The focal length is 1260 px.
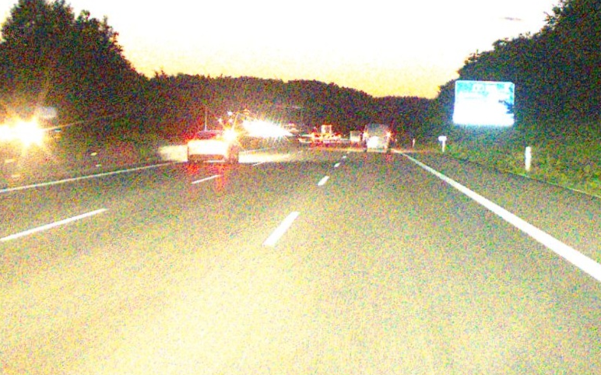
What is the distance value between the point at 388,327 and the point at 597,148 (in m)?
46.2

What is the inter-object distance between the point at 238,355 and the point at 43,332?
1832 mm

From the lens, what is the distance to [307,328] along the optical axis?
9516 mm

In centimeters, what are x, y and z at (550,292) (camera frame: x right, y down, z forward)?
(234, 95, 1173)

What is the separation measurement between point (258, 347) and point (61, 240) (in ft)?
27.8

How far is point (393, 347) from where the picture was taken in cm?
876

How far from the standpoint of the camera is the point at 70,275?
13118mm

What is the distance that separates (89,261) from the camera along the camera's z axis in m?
14.3

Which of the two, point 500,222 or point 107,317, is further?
point 500,222

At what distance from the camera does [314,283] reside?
12471 millimetres

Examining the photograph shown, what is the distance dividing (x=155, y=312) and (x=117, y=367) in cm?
244

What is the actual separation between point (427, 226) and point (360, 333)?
10128 millimetres

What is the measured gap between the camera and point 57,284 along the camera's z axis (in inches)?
483

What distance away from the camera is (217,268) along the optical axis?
1371 cm

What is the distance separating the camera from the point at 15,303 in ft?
36.3

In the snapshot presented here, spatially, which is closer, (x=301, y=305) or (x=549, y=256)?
(x=301, y=305)

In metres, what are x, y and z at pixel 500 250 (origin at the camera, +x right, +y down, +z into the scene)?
(2.55, 0.76, 15.90)

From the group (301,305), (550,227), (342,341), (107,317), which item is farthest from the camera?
(550,227)

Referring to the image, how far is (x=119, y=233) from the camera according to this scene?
18.0 m

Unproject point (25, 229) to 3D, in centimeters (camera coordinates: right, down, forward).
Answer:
(-397, 56, 1869)

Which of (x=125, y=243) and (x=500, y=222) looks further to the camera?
(x=500, y=222)

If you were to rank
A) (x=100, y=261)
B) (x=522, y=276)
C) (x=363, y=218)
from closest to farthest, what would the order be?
(x=522, y=276) < (x=100, y=261) < (x=363, y=218)

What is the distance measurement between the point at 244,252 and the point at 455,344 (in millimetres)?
6862
